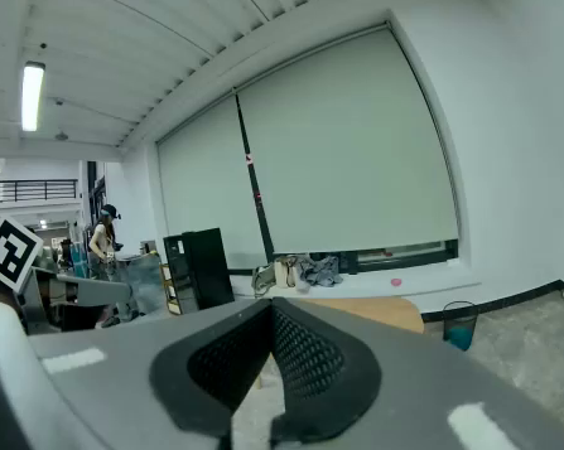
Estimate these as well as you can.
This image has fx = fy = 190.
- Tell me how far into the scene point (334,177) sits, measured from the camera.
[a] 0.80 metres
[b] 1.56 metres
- [b] 1.56 metres
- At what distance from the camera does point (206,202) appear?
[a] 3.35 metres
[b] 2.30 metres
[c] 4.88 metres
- [b] 2.30 metres
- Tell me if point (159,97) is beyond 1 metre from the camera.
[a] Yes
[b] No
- [a] Yes
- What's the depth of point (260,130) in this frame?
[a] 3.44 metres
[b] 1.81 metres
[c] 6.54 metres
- [b] 1.81 metres
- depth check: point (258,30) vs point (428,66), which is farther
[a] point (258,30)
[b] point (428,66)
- [a] point (258,30)
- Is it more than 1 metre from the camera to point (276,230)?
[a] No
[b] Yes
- [b] Yes
